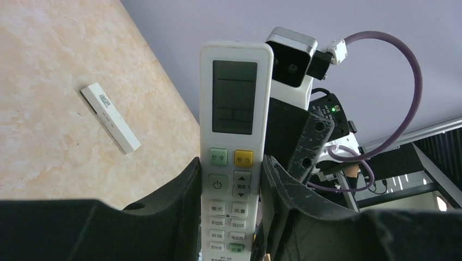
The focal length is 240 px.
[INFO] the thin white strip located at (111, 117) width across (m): 0.04
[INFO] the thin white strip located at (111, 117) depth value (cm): 46
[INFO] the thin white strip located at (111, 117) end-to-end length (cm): 15
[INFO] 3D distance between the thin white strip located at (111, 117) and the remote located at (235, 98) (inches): 17
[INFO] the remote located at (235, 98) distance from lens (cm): 12
